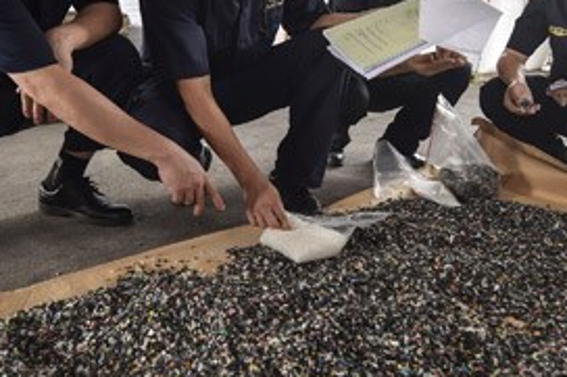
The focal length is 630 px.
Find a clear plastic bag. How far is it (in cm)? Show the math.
Pixel: (317, 234)
Edges: (263, 244), (386, 215)
Apparent size = √((386 − 263)² + (244 − 215)²) = 126 px
Physical size ≈ 24.3 cm
Distance = focal length × physical size ÷ apparent size = 630 × 24.3 ÷ 126 = 121.5 cm
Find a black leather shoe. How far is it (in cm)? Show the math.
Pixel: (80, 200)
Edges: (40, 184), (132, 219)
Apparent size = √((132 − 40)² + (219 − 184)²) = 98 px
Physical size ≈ 24.3 cm
Distance = focal length × physical size ÷ apparent size = 630 × 24.3 ÷ 98 = 156.2 cm
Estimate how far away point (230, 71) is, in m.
1.629
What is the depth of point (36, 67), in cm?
104.6
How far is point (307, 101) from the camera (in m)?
1.573
